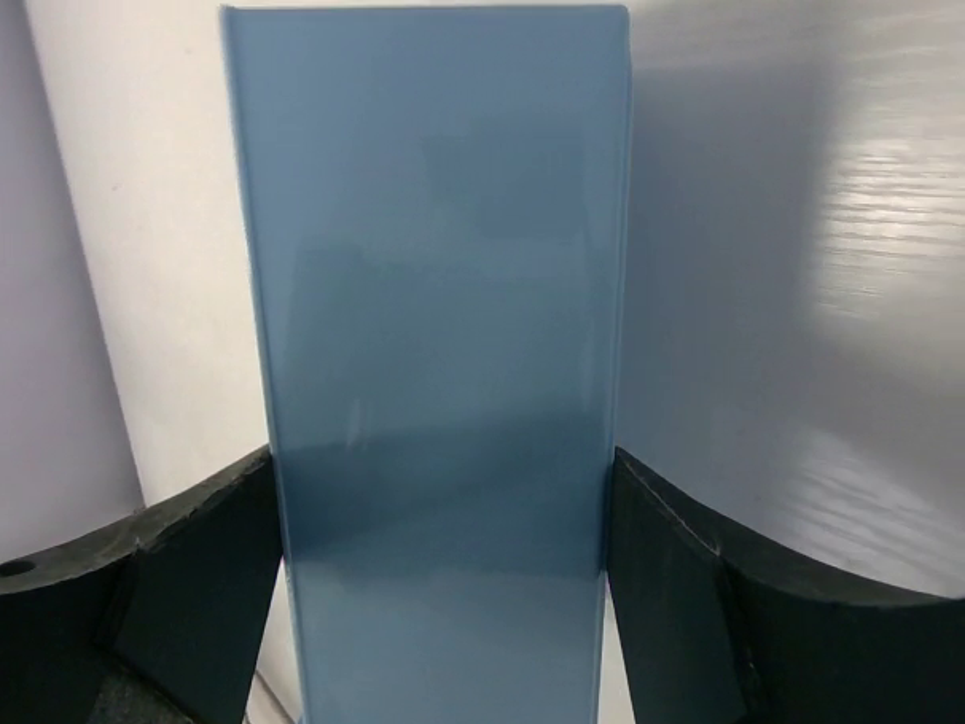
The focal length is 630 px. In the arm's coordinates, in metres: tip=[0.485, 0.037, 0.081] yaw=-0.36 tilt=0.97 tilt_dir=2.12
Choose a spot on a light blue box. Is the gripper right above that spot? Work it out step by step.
Light blue box: at (435, 151)
Where the gripper would land: (445, 457)
Gap right in the image ≈ 0.012 m
Gap up in the image ≈ 0.068 m
Image right, in the arm's axes = (cos(yaw), sin(yaw)) = (cos(-0.36), sin(-0.36)) = (0.936, -0.352)
Image up, in the arm's axes = (-sin(yaw), cos(yaw)) = (0.352, 0.936)
Move = gap right · image right + gap up · image up = 0.012 · (0.936, -0.352) + 0.068 · (0.352, 0.936) = (0.035, 0.059) m
New position = tip + move = (0.485, 0.037) + (0.035, 0.059) = (0.520, 0.096) m
Length of the move = √(0.035² + 0.059²) = 0.069 m
Lined up (within 0.02 m)? 0.069 ≥ 0.02, so no
